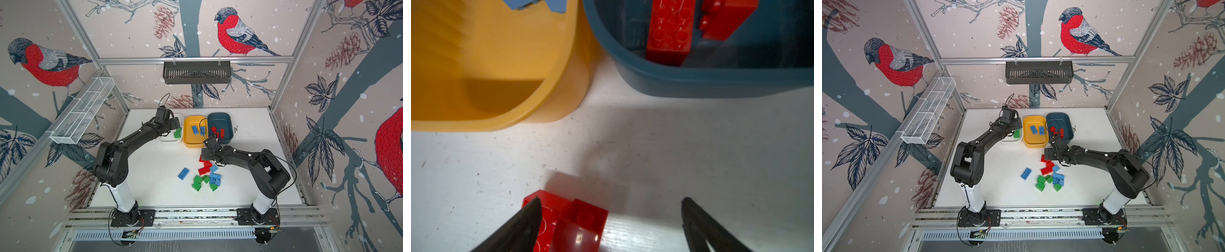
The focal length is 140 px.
Compared with the fingertips, the red brick near [583, 220] sits off to the side by 1.9 centimeters left.
In the gripper's frame, the red brick near [583, 220] sits relative to its pointing line, up or down, at 1.4 centimeters down.
